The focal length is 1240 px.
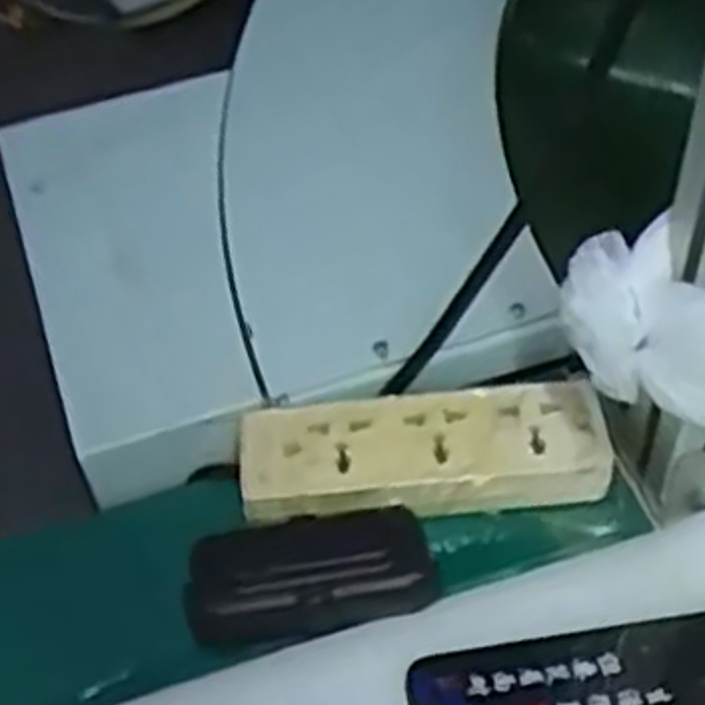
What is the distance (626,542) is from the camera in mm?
551

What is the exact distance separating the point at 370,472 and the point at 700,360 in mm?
161

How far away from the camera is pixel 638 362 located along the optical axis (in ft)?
1.585

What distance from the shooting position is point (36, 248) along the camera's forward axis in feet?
2.492

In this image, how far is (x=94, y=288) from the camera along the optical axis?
799 mm

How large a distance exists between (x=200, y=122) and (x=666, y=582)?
1.392 ft

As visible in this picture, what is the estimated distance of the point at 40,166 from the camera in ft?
2.308

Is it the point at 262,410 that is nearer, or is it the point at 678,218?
the point at 678,218

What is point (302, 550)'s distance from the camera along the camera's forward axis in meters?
0.544

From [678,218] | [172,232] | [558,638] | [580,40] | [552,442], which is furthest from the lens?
[172,232]

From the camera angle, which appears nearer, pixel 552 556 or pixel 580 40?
pixel 552 556

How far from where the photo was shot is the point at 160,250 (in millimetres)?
807

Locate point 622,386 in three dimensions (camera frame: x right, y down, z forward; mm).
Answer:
(107, 14, 492)

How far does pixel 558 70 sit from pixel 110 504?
1.224ft

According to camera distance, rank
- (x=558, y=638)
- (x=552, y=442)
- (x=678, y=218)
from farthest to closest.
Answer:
(x=552, y=442) > (x=558, y=638) > (x=678, y=218)

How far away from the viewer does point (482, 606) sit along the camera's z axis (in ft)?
1.758

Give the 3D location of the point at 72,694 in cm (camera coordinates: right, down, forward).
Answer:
(-12.1, 14.8, 53.5)

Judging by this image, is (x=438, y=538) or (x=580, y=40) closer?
(x=438, y=538)

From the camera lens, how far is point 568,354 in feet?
2.076

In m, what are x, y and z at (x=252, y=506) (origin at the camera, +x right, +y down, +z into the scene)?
(-0.045, 0.070, 0.564)

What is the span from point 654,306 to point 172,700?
256 millimetres

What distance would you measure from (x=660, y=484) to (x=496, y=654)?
0.370 feet

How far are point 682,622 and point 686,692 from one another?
31 millimetres
